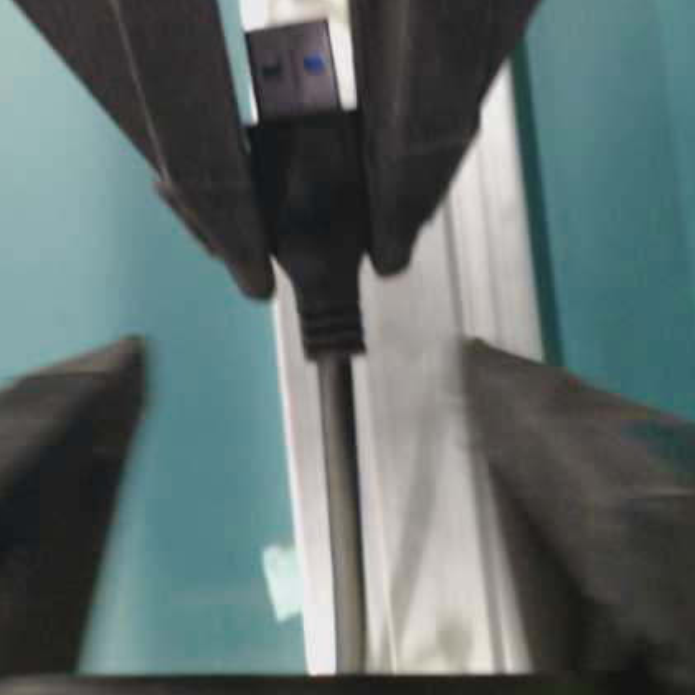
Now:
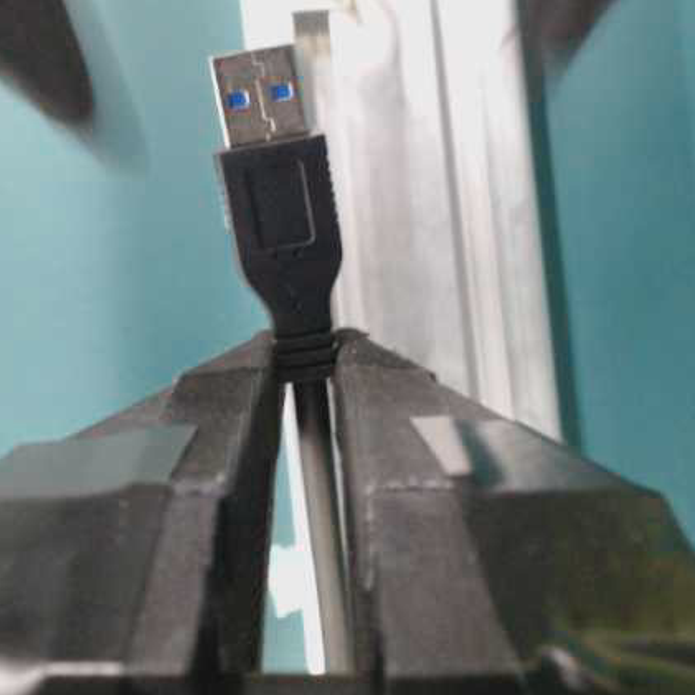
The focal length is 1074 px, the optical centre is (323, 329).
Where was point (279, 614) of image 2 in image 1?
[280, 616]
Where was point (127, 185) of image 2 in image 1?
[132, 194]
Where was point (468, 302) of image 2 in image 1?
[460, 296]
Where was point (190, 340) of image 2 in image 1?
[192, 343]
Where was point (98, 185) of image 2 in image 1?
[103, 194]
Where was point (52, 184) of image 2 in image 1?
[59, 193]
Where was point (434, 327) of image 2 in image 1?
[429, 321]
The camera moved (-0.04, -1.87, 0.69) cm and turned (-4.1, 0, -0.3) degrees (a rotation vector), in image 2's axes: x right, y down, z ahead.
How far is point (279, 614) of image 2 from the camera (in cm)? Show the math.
Match in image 1: (280, 616)
Lens distortion: small
With the camera's turn undone = (280, 616) rotated by (4.1, 0, 0.3) degrees = (279, 535)
Disparity in y = 535 - 614 = -79 px
Pixels from centre = 535 - 329 = 206 px
Depth = (focal length · move down - pixels from centre · move ahead) / disparity = (1074 · (-1.87) - 206 · 0.69) / (-79) = (-2008.38 - 142.14) / (-79) = -2150.52 / (-79) = 27.2 cm
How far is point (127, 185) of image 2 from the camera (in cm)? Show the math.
Match in image 1: (132, 194)
Lens distortion: small
With the camera's turn undone = (132, 194) rotated by (4.1, 0, 0.3) degrees = (131, 114)
Disparity in y = 114 - 185 = -71 px
Pixels from centre = 114 - 329 = -215 px
Depth = (focal length · move down - pixels from centre · move ahead) / disparity = (1074 · (-1.87) - (-215) · 0.69) / (-71) = (-2008.38 - (-148.35)) / (-71) = -1860.03 / (-71) = 26.2 cm
